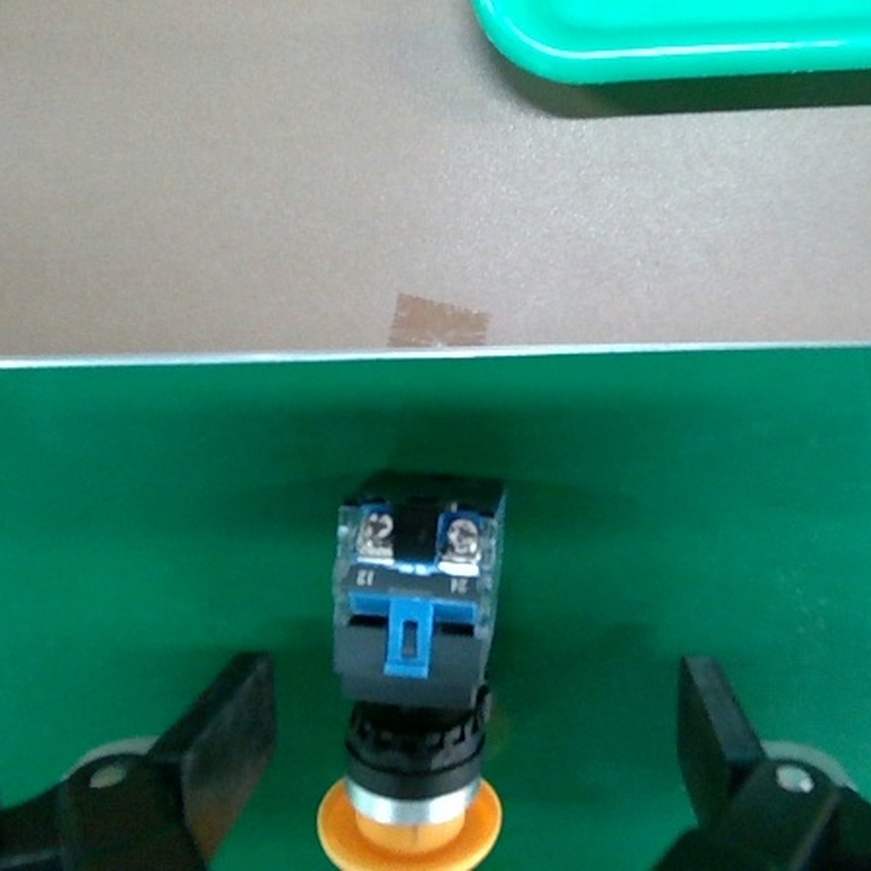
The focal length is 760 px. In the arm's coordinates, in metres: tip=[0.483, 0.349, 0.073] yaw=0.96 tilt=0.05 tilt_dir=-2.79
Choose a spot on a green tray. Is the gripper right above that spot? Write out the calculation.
Green tray: at (586, 10)
Where the gripper would land: (482, 681)
Error right in the picture ≈ 0.026 m
Error up in the picture ≈ 0.171 m
Picture right, in the arm's axes = (cos(yaw), sin(yaw)) = (cos(0.96), sin(0.96)) = (0.574, 0.819)
Picture up, in the arm's axes = (-sin(yaw), cos(yaw)) = (-0.819, 0.574)
Move = error right * picture right + error up * picture up = 0.026 * (0.574, 0.819) + 0.171 * (-0.819, 0.574) = (-0.125, 0.119) m
New position = tip + move = (0.483, 0.349) + (-0.125, 0.119) = (0.358, 0.468) m
Length of the move = sqrt((-0.125)^2 + 0.119^2) = 0.173 m
Lined up (within 0.02 m)? 0.173 >= 0.02, so no
